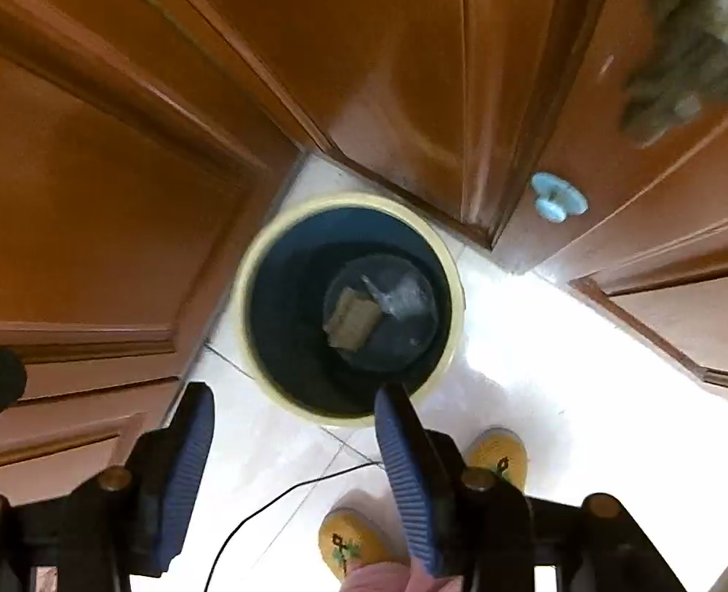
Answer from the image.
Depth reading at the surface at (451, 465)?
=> 9.3 cm.
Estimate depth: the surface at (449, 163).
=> 33.2 cm.
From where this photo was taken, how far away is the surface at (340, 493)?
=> 66.0 cm.
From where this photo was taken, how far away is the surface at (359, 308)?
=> 63.9 cm.
